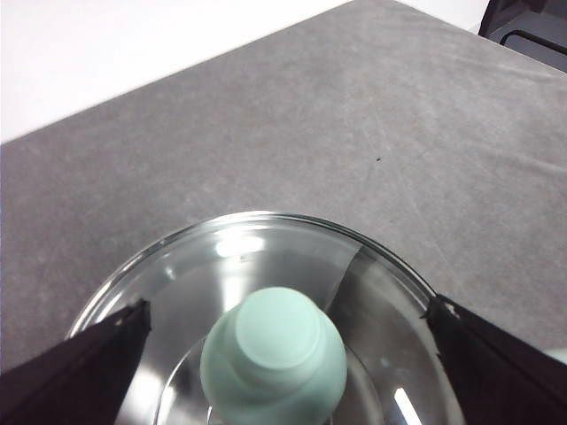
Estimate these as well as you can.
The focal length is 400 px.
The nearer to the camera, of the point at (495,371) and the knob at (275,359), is the point at (495,371).
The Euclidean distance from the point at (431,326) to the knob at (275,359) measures 5 cm.
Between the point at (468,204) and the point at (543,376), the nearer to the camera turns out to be the point at (543,376).
